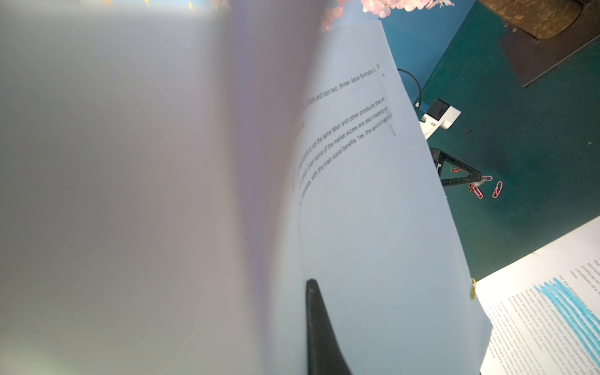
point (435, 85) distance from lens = 0.601 m
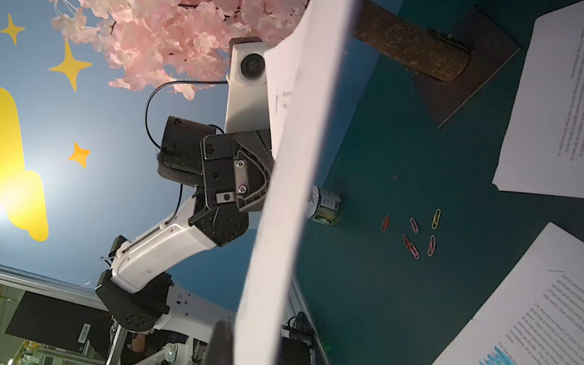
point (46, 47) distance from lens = 0.650 m
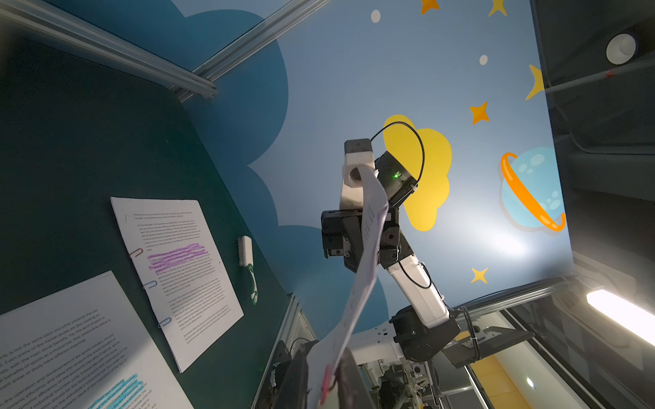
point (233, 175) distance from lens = 0.750 m
